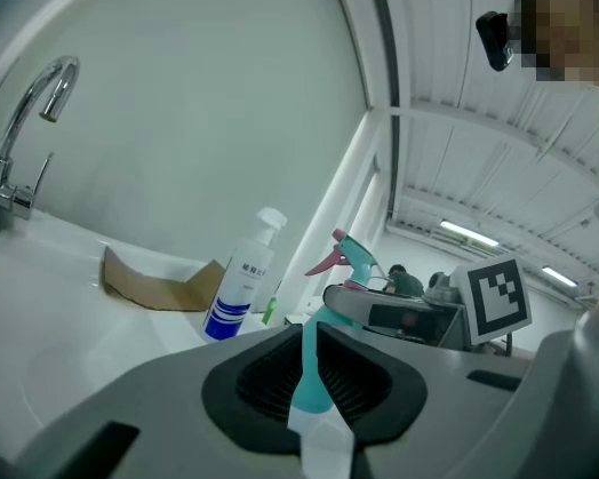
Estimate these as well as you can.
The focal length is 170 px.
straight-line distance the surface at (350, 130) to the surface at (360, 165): 0.3 m
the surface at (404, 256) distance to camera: 3.8 m
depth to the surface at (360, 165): 1.3 m
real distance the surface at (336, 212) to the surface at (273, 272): 0.6 m
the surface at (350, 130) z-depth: 1.3 m
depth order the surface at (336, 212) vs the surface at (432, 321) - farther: The surface at (336, 212)
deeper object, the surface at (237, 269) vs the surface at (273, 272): The surface at (273, 272)
